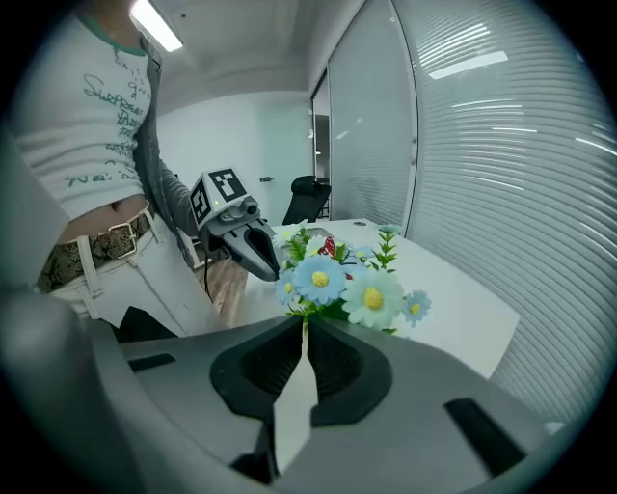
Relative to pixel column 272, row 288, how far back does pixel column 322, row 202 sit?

793 millimetres

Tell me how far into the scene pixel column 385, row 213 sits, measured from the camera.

795 millimetres

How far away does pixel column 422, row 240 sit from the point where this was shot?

566 millimetres

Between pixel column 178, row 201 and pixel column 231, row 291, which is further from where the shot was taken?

pixel column 231, row 291

